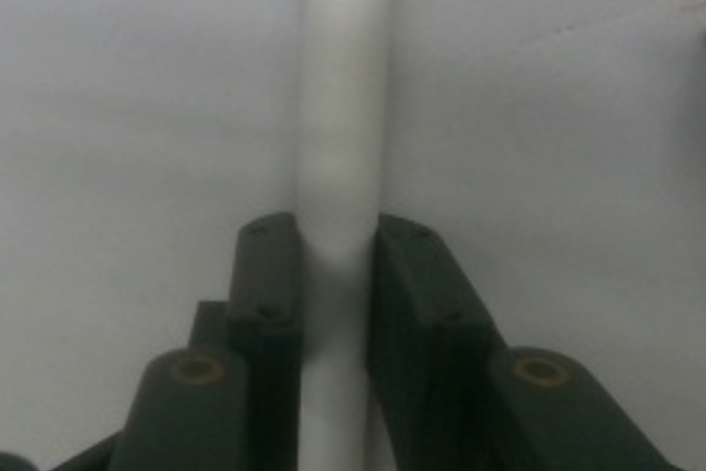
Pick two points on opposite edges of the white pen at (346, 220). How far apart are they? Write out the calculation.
Real size: about 1.0 cm
Endpoints: (298, 218), (375, 222)
Size in pixels = sqrt((375 - 298)^2 + (222 - 218)^2) = 77 px
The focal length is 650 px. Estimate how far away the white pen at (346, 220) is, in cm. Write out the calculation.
Depth = focal length * real size / size in pixels = 650 * 1.0 / 77 = 8.4 cm
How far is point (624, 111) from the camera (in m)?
0.10
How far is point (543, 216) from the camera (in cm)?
10.4
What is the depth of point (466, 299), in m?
0.07
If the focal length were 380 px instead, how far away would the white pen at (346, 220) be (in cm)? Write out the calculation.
Depth = focal length * real size / size in pixels = 380 * 1.0 / 77 = 4.9 cm
